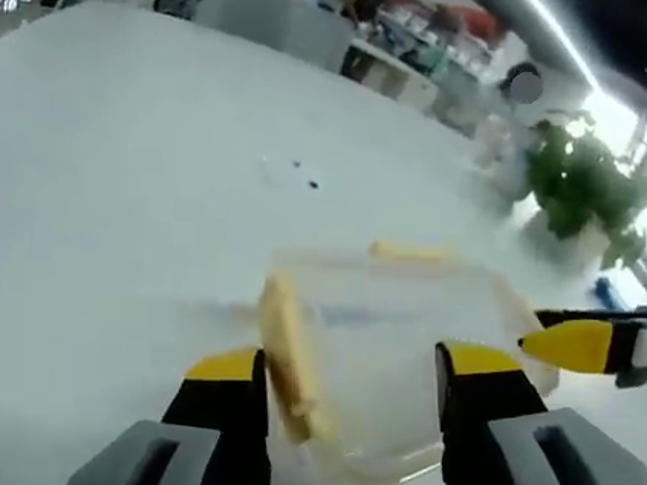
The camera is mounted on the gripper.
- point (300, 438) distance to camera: 10 cm.
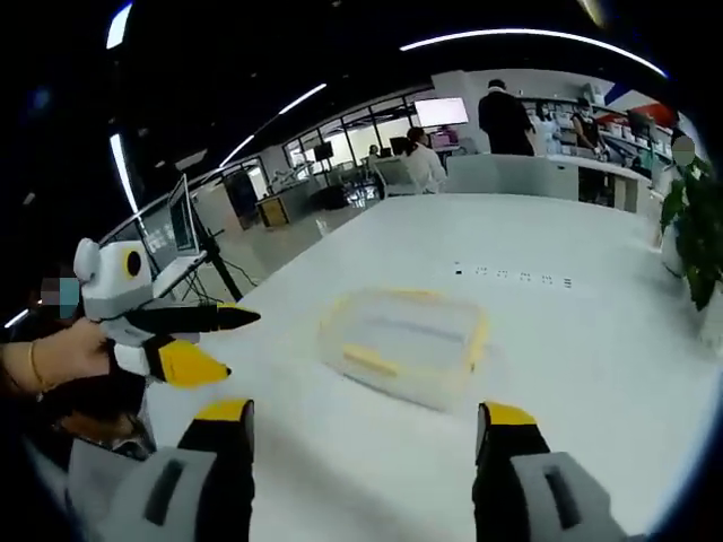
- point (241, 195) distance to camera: 517 cm.
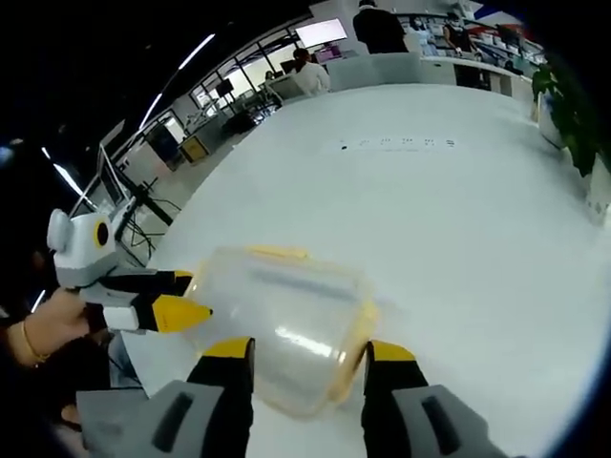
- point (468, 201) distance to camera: 19 cm.
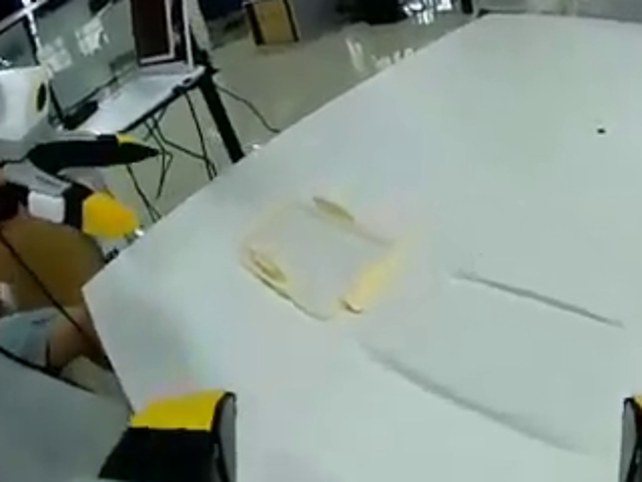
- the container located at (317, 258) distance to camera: 44 cm.
